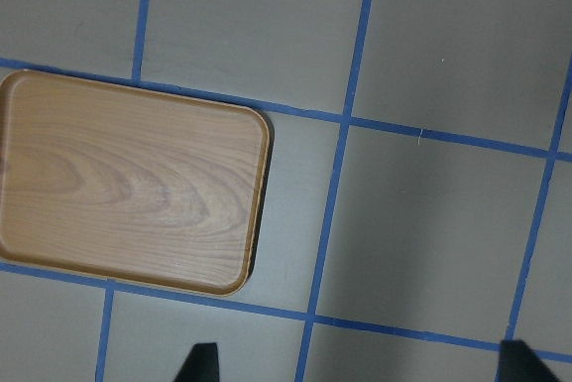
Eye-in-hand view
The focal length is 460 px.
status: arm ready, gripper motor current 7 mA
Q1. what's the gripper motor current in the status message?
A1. the gripper motor current is 7 mA.

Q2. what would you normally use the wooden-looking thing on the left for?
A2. carrying or serving food and drinks

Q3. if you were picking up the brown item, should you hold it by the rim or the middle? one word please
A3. rim

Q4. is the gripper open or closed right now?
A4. the gripper looks open, with its two fingers far apart.

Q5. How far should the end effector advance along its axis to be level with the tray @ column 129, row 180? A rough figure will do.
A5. About 0.37m

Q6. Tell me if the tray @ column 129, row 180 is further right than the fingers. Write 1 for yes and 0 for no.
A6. 0

